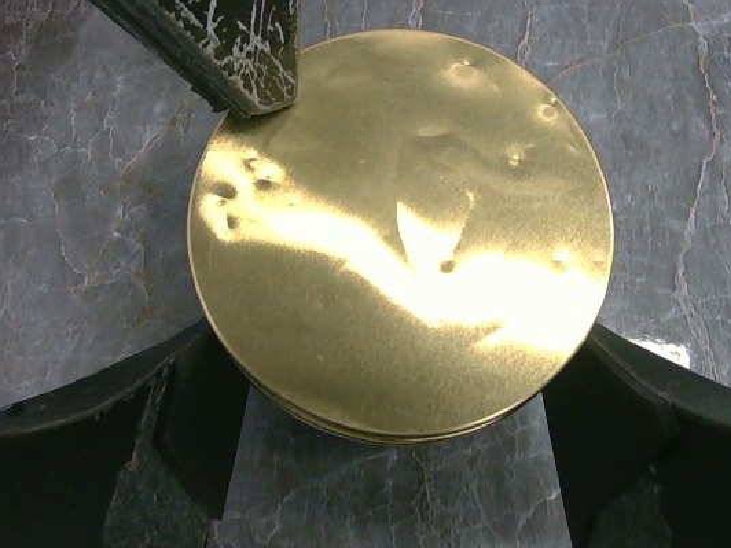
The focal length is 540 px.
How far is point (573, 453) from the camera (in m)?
0.112
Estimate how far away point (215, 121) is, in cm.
17.6
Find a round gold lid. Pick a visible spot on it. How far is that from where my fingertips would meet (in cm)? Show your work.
Where the fingertips would meet: at (396, 309), depth ≈ 14.9 cm
Round gold lid: at (401, 239), depth ≈ 10.0 cm
Forward = object depth - fingertip depth = 10.0 - 14.9 = -4.9 cm
Right of the fingertips ≈ 0.1 cm
Down from the fingertips ≈ -1.9 cm
Straight-line distance = √(forward² + right² + down²) = √((-4.9)² + 0.1² + (-1.9)²) = 5.3 cm
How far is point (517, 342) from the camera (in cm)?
9.6
